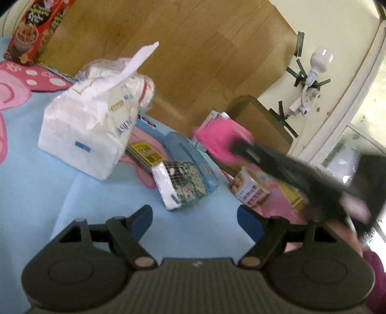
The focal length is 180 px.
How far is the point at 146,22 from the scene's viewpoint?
340mm

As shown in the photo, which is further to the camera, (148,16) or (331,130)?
(331,130)

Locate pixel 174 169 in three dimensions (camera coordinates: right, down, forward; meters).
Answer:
(-0.026, 0.004, 0.201)

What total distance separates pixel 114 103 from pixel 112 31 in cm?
36.7

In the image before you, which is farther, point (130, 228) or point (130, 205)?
point (130, 205)

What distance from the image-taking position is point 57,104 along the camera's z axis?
0.109 m

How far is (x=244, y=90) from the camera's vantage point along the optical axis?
51.6cm

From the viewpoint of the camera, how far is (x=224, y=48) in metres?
0.422

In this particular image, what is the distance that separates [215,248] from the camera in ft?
0.625

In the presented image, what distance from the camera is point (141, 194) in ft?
0.605

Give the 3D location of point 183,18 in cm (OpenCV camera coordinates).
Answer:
(-3.8, -38.6, 35.3)

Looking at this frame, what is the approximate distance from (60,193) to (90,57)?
41.8cm

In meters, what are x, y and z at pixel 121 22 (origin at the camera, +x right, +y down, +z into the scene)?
(-0.199, -0.371, 0.318)

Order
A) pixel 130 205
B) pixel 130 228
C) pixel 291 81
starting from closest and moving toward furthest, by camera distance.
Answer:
pixel 130 228
pixel 130 205
pixel 291 81

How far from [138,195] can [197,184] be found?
79 mm

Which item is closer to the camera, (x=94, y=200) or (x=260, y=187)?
(x=94, y=200)

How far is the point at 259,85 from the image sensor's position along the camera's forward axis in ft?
1.680

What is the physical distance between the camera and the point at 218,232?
0.221 m

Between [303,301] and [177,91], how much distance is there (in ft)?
1.682

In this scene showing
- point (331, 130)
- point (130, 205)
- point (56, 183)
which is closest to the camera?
point (56, 183)

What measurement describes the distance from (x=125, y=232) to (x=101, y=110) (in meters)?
0.104

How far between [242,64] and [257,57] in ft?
0.178

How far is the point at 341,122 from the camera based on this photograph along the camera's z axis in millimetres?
649
